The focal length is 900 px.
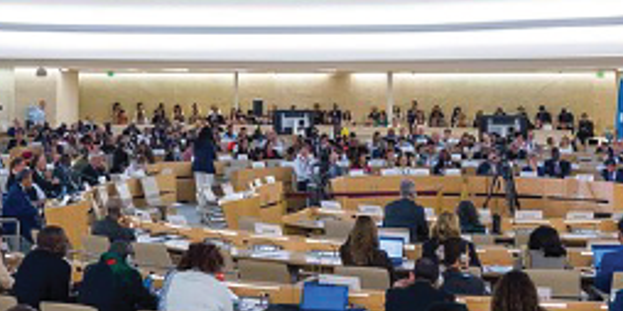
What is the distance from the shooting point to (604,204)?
627 inches

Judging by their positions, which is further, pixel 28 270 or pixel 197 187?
pixel 197 187

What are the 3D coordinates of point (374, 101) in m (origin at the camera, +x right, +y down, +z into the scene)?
(1.96, -1.74, 28.94)

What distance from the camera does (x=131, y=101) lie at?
3003 cm

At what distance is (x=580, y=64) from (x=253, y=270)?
56.8 ft

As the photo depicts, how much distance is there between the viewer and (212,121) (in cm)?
2470

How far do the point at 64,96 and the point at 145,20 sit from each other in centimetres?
403

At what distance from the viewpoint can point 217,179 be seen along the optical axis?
1958cm

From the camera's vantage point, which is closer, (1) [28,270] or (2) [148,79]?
(1) [28,270]

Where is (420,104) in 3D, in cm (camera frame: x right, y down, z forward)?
(343, -165, 2894)

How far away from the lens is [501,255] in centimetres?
895

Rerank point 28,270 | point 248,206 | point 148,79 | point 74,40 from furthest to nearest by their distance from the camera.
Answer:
1. point 148,79
2. point 74,40
3. point 248,206
4. point 28,270

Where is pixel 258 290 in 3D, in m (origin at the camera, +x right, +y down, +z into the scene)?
(-0.44, 1.09, 7.37)

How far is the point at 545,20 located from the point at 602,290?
1613cm

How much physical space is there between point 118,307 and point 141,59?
19622 millimetres

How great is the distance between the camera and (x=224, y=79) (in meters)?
29.9

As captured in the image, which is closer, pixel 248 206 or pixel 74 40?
pixel 248 206

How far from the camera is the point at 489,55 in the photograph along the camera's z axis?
24.1 m

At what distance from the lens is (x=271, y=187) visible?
50.3 feet

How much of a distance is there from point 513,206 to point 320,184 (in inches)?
136

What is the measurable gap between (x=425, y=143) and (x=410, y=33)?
4.48m

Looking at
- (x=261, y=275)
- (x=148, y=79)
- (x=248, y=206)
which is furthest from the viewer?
(x=148, y=79)

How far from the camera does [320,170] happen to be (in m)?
16.9
